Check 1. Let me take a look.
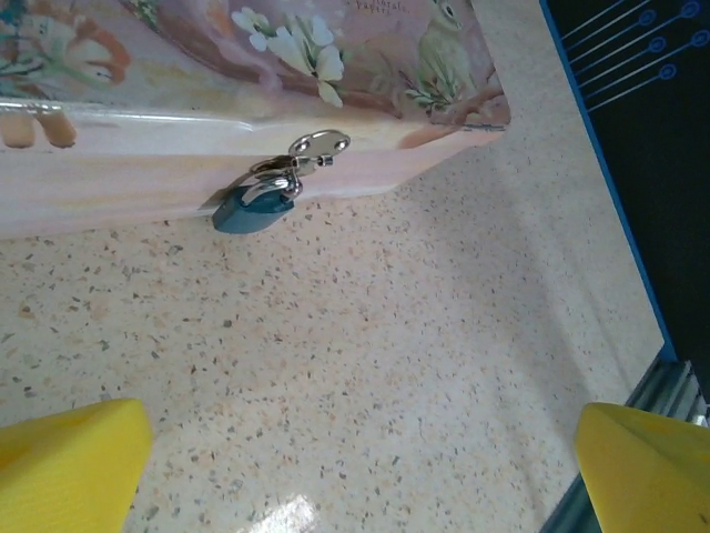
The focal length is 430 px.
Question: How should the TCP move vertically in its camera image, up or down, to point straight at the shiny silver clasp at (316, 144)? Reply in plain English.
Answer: Up, as the camera sees it.

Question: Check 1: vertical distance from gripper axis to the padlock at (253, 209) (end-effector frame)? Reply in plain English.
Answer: Roughly 0.019 m up.

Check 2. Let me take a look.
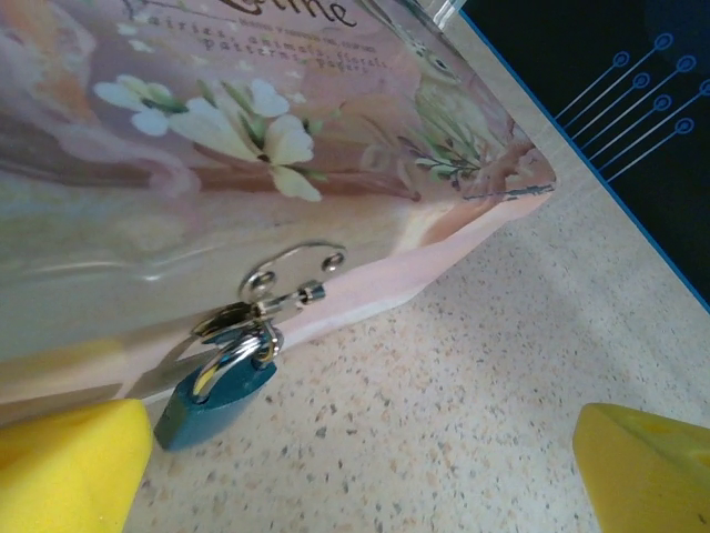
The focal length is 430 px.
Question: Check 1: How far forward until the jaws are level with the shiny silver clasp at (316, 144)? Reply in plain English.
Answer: The shiny silver clasp at (316, 144): 0.067 m.

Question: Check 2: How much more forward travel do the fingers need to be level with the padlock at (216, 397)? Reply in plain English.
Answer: It's 0.006 m.

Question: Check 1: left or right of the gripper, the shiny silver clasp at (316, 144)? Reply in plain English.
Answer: Pretty sure it's left.

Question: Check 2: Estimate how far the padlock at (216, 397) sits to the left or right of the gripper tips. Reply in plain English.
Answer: Approximately 0.033 m to the left.

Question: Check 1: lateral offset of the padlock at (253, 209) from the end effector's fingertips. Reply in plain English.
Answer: 0.040 m to the left, roughly.

